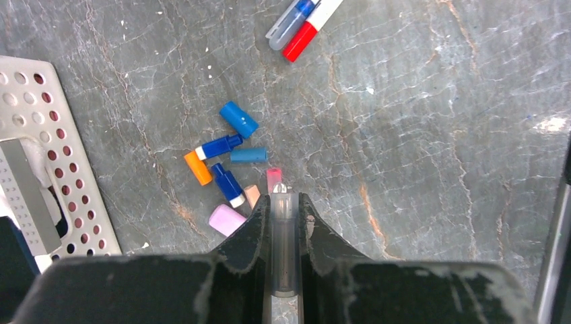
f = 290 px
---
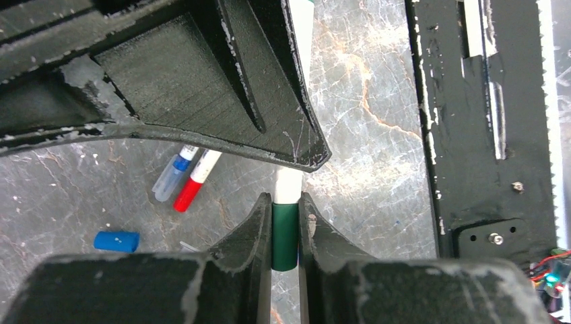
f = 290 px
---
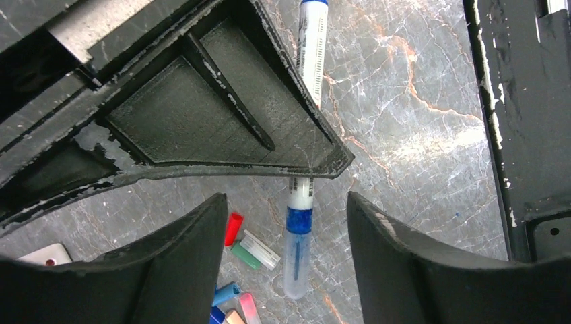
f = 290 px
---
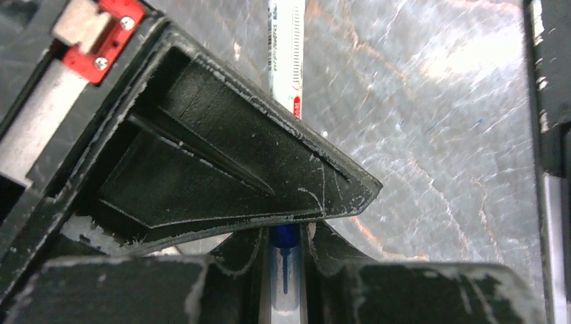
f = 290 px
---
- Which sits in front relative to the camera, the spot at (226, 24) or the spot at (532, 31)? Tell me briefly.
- It's the spot at (532, 31).
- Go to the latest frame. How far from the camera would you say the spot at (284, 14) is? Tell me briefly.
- It's 12.4 cm away.
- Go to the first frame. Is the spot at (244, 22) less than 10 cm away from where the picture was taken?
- no
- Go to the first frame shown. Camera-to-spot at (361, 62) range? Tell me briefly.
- Around 22.9 cm.
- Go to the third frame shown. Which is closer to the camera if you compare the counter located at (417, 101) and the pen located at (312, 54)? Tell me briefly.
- It's the pen.
